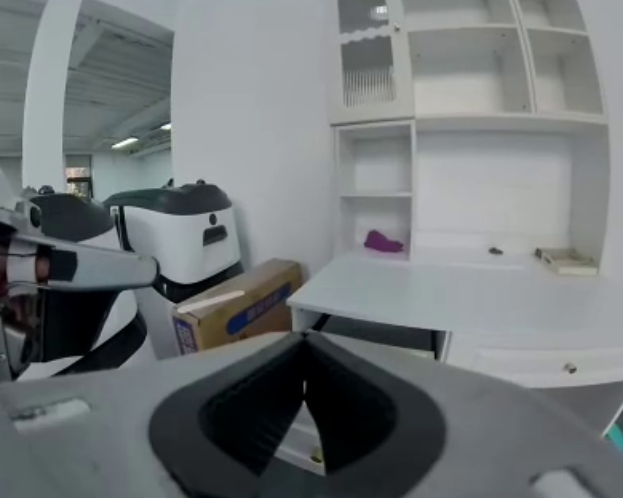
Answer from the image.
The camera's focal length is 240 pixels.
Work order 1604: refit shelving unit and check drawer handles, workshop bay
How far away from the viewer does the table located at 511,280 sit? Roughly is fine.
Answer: 62 cm
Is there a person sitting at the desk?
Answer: No, nobody's there
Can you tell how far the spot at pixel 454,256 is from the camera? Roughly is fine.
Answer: 85 cm
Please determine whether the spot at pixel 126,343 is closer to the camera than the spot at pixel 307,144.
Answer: yes
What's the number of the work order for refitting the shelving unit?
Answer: The work order number is 1604.
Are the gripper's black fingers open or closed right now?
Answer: Closed, tips together
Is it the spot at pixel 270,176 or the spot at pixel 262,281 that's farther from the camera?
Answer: the spot at pixel 270,176
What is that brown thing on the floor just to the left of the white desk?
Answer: It is a cardboard box with blue printing on it.
